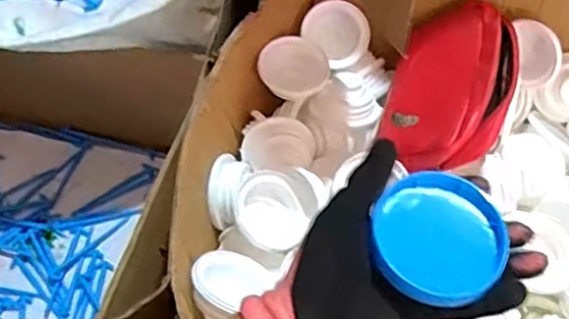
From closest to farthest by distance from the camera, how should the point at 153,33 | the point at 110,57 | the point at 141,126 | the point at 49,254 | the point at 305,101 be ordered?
the point at 305,101, the point at 153,33, the point at 49,254, the point at 110,57, the point at 141,126

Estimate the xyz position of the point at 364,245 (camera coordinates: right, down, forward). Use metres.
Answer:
(0.047, 0.051, 0.363)

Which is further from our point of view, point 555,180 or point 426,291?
point 555,180

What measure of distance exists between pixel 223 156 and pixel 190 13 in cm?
21.2

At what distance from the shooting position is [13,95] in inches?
43.05

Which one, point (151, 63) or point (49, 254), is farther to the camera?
point (151, 63)

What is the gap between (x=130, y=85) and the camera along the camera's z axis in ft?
4.092

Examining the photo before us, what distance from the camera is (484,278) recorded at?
0.356 m

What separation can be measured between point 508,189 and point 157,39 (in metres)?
0.435

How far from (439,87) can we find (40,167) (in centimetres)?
67.3

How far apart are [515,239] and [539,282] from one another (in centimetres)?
24.6

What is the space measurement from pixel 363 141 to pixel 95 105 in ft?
2.379

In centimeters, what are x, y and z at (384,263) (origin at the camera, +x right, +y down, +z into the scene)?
(5.7, 6.0, 35.5)

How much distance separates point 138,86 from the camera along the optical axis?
4.128 feet

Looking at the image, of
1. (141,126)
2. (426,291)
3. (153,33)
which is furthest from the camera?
(141,126)

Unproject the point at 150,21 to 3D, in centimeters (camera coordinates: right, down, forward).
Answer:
(-15.1, -15.7, 72.3)

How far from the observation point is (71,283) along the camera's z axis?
2.915 ft

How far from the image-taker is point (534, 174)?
2.087 ft

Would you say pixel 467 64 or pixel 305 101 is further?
pixel 305 101

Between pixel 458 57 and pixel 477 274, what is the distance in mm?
311

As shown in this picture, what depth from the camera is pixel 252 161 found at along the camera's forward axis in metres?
0.630

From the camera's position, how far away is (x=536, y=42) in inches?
24.72

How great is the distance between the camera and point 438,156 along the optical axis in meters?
0.565
